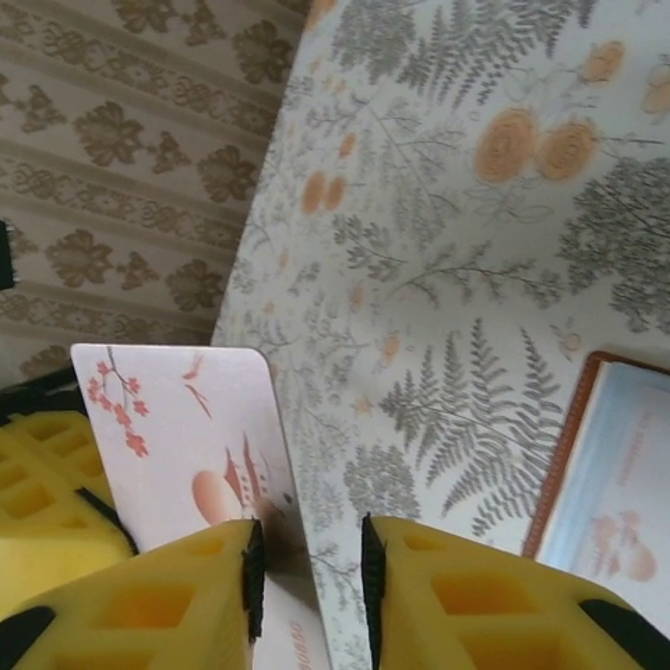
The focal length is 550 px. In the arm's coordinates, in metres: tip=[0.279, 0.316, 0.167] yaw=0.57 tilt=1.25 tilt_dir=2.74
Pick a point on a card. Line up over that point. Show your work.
Card: pixel (191, 419)
Going straight down, the gripper lands at: (313, 542)
Gap right in the picture ≈ -0.003 m
Gap up in the picture ≈ 0.020 m
Picture right, in the arm's axes = (cos(yaw), sin(yaw)) = (cos(0.57), sin(0.57)) = (0.842, 0.540)
Picture up, in the arm's axes = (-sin(yaw), cos(yaw)) = (-0.540, 0.842)
Move = gap right × picture right + gap up × picture up = -0.003 × (0.842, 0.540) + 0.020 × (-0.540, 0.842) = (-0.013, 0.015) m
Target = tip + move = (0.279, 0.316) + (-0.013, 0.015) = (0.266, 0.331) m
Length of the move = √((-0.013)² + 0.015²) = 0.01985 m
Lined up before the move (within 0.02 m)? 0.01985 < 0.02, so yes
